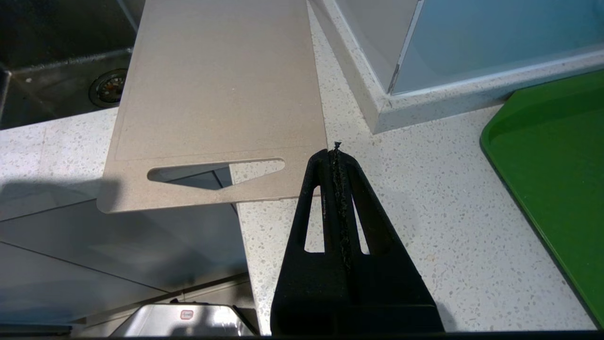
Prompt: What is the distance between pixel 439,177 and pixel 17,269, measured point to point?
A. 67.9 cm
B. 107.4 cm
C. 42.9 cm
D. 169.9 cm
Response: A

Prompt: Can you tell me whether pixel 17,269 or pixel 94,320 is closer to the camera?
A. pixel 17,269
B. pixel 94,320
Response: A

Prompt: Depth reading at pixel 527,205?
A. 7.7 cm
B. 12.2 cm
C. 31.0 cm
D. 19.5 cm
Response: C

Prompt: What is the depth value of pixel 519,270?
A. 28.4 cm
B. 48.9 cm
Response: A

